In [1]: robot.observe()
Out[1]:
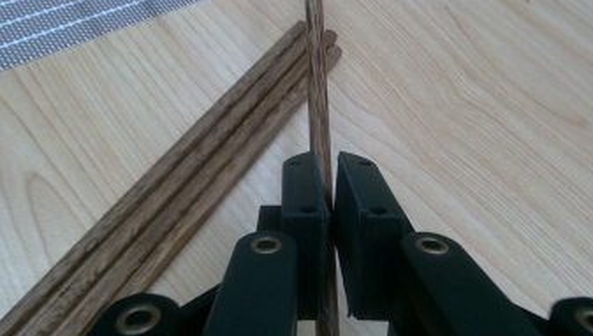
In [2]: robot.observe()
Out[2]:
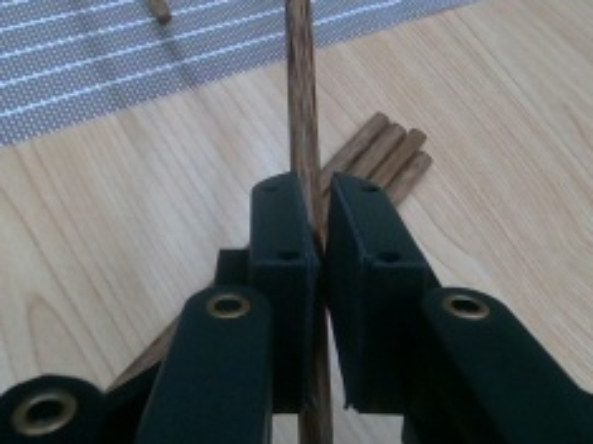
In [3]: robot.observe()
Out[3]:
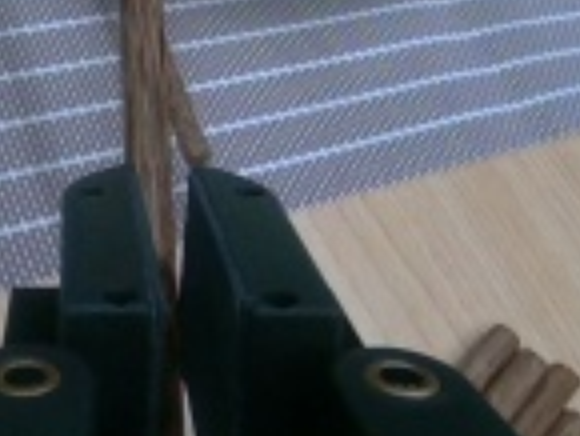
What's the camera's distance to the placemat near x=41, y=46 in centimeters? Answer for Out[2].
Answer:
19.0 cm
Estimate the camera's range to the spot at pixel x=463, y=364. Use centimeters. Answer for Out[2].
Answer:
6.3 cm
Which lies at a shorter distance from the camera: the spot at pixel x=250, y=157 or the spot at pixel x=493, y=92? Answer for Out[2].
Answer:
The spot at pixel x=250, y=157
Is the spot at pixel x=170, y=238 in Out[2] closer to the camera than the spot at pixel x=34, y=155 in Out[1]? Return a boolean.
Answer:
False
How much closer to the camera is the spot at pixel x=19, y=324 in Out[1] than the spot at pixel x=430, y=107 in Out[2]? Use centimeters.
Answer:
11.3 cm
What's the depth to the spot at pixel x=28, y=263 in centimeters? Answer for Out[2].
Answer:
15.2 cm
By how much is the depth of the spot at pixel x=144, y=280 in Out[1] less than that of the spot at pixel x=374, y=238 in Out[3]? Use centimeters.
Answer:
8.9 cm
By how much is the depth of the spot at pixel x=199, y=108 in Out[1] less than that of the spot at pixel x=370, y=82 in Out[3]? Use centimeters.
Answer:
7.7 cm
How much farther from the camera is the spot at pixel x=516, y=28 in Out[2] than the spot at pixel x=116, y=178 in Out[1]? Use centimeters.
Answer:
12.5 cm
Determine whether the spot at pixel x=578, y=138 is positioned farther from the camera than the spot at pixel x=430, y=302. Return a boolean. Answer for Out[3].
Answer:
True
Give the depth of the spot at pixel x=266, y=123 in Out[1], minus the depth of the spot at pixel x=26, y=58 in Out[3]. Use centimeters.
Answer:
-3.6 cm
